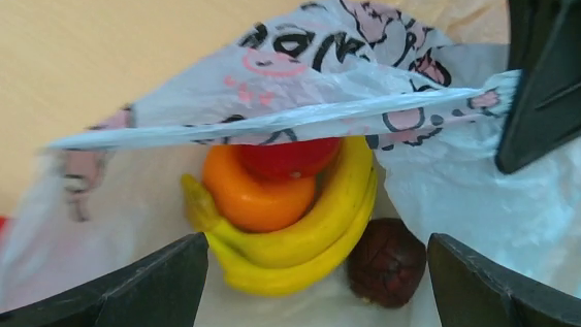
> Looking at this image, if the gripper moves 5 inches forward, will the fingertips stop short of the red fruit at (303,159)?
Nope
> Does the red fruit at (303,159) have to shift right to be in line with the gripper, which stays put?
Yep
